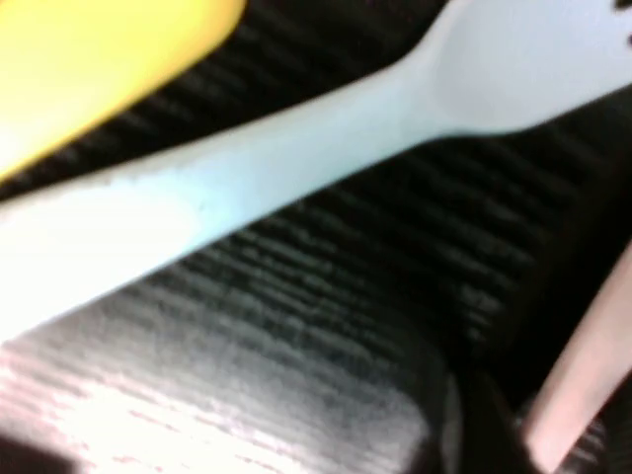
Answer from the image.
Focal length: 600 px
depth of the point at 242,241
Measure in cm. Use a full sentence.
In camera coordinates, the point at 242,241 has a depth of 11.0cm.

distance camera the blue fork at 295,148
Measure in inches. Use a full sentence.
Measured from the camera, the blue fork at 295,148 is 4.1in away.

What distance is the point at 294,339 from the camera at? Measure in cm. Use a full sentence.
The point at 294,339 appears at a camera distance of 11.8cm.

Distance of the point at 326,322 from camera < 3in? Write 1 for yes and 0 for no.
0

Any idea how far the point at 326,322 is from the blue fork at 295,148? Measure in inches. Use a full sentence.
As the crow flies, the point at 326,322 to the blue fork at 295,148 is 1.4in.

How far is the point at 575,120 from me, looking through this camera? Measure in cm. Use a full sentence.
Seen from the camera, the point at 575,120 lies at a depth of 11.0cm.

